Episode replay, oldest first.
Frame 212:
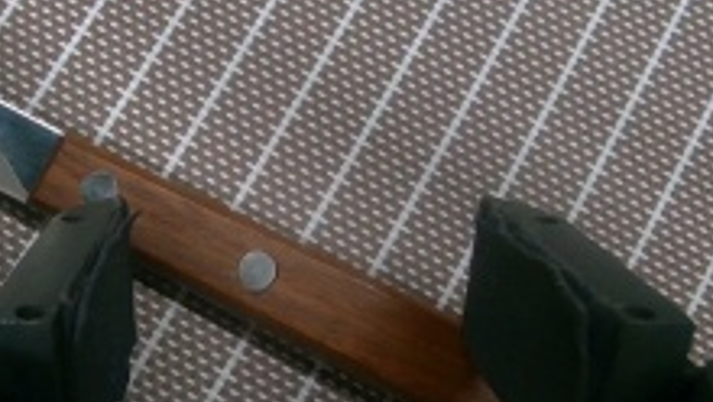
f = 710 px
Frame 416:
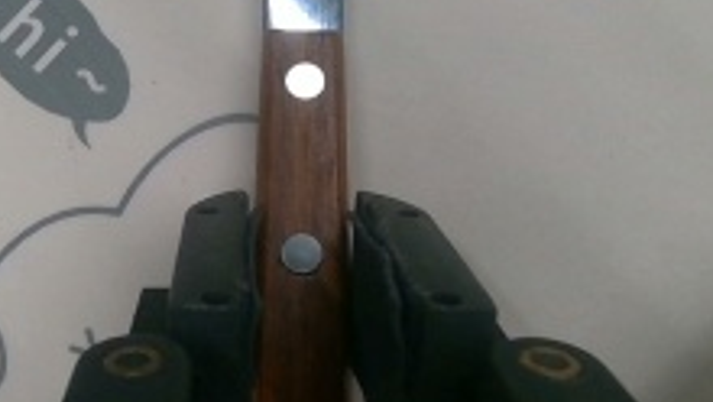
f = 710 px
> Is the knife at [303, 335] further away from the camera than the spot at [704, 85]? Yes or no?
No.
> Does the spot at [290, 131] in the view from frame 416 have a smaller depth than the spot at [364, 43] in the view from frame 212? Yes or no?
Yes.
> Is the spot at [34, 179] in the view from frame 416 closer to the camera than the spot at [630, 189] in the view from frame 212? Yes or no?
Yes.
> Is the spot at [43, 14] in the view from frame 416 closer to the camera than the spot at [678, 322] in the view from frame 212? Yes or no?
No.
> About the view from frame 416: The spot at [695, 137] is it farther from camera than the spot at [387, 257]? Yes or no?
Yes.
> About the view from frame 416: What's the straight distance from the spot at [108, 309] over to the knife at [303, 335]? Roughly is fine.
Around 4 centimeters.
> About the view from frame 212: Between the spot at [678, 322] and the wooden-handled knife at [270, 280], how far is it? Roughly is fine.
Around 6 centimeters.
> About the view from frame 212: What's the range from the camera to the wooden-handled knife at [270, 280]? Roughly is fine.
Around 11 centimeters.
